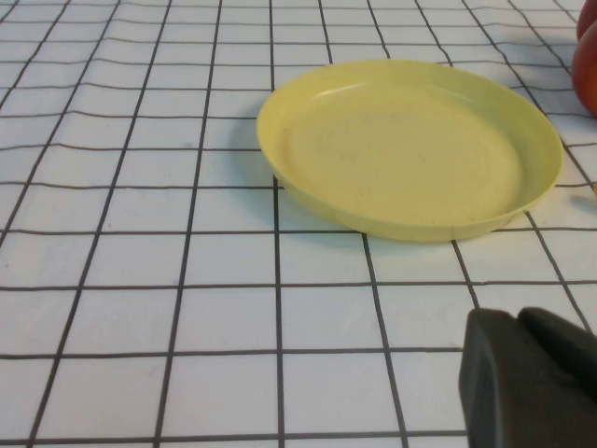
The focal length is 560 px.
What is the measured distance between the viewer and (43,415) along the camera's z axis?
0.754 ft

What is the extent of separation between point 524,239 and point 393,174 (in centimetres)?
8.5

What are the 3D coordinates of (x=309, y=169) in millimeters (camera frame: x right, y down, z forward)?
(9, -39, 350)

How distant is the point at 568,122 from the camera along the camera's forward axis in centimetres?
40.1

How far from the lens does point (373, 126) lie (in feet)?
1.270

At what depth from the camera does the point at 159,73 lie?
1.462 ft

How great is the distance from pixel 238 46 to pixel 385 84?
0.141 m

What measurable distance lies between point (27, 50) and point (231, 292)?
1.060 ft

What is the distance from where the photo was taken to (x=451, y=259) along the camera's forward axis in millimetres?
299

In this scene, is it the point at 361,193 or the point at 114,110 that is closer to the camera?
the point at 361,193

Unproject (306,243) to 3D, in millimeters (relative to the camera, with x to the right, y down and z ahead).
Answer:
(6, 6, 306)

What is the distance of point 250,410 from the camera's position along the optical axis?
0.233 metres

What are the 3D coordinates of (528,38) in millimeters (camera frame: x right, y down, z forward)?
(208, -172, 507)

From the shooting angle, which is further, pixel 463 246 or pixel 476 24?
pixel 476 24

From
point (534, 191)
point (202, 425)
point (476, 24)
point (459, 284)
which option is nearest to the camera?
point (202, 425)

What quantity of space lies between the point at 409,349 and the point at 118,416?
12.7cm

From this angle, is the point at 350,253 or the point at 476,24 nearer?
the point at 350,253

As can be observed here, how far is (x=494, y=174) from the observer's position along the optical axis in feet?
1.153

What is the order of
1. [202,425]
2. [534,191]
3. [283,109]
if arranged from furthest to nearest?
[283,109] > [534,191] > [202,425]

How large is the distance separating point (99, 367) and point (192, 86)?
251 millimetres

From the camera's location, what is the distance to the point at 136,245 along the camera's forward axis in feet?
0.993

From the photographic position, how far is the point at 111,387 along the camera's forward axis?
0.786 feet

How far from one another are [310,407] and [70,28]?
1.377 ft
